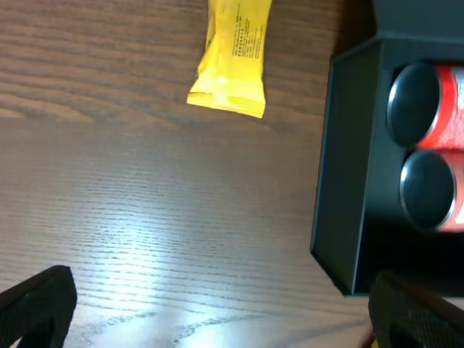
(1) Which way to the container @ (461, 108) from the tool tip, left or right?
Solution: right
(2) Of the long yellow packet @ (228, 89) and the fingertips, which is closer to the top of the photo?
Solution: the long yellow packet @ (228, 89)
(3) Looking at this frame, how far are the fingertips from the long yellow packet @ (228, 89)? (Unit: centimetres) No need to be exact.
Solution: 20 centimetres
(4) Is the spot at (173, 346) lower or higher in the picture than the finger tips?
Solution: lower
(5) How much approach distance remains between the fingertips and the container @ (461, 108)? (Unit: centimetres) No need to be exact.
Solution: 16 centimetres
